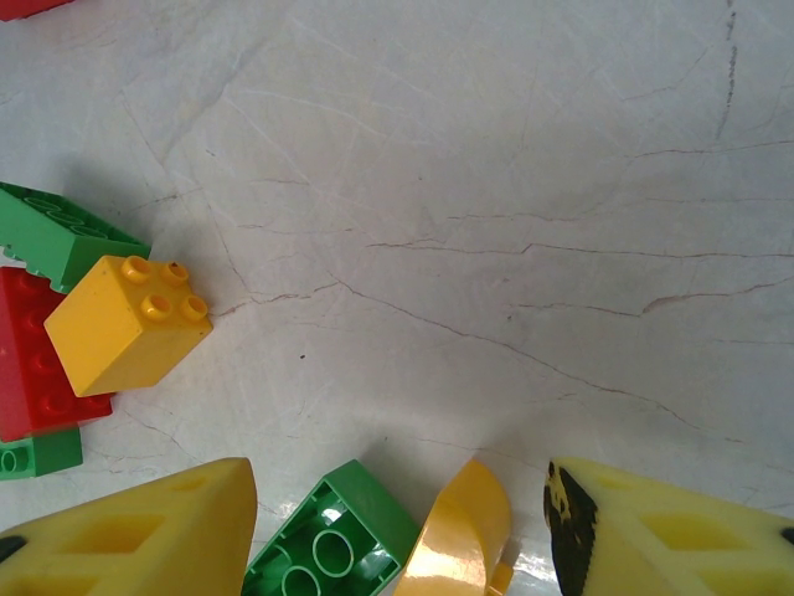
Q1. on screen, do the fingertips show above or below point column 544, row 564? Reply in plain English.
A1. In the photo, the fingertips are above point column 544, row 564.

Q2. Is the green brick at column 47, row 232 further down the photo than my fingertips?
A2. No.

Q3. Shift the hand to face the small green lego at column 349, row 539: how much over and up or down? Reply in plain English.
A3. Needs 0.013 m left and 0.045 m down to point at the small green lego at column 349, row 539.

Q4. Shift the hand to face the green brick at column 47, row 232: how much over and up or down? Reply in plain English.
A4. Needs 0.125 m left and 0.018 m up to point at the green brick at column 47, row 232.

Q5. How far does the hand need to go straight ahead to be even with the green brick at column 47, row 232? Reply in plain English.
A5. Around 0.097 m forward.

